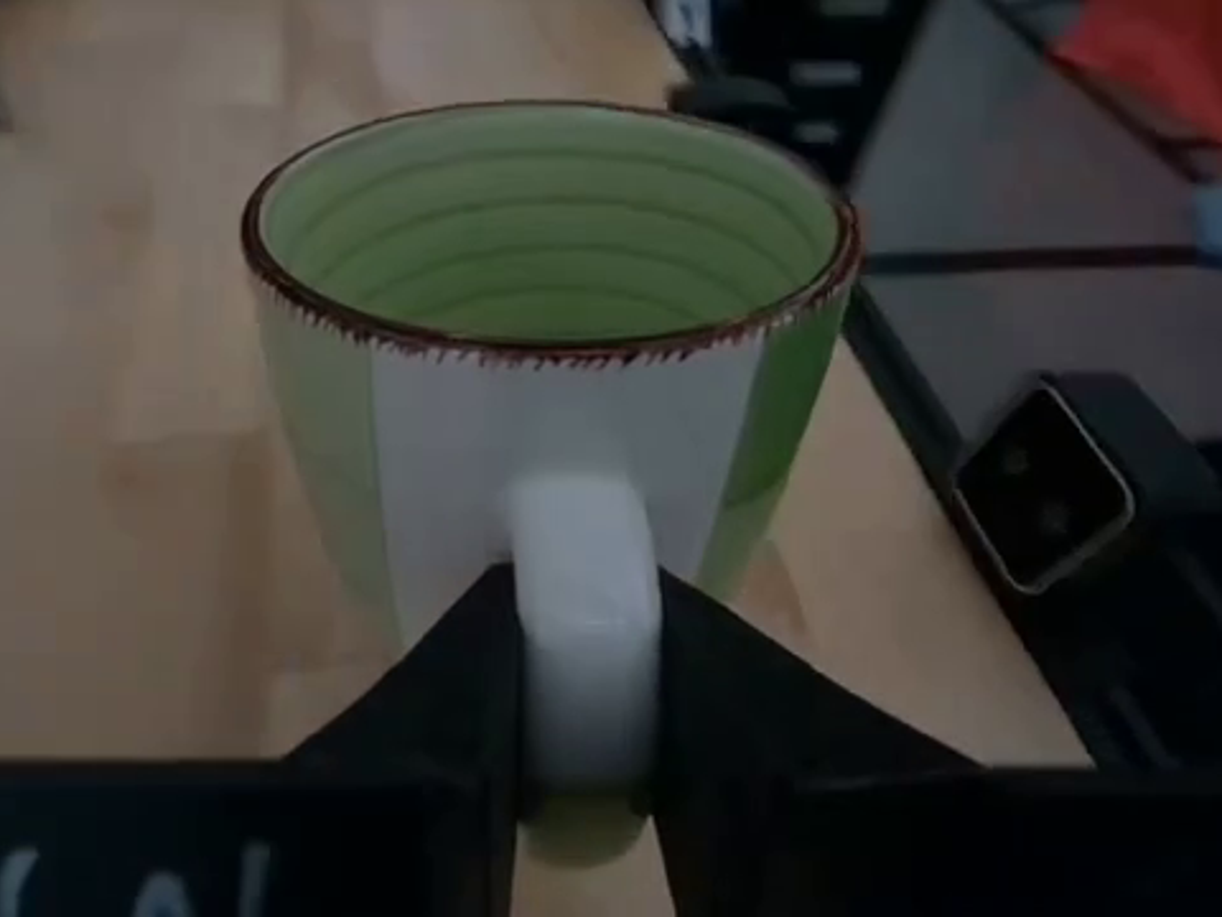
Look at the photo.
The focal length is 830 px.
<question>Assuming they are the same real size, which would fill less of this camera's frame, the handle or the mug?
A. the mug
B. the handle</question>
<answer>A</answer>
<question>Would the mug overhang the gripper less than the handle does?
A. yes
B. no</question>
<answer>B</answer>
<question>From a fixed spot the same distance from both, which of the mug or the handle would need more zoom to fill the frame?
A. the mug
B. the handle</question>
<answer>B</answer>
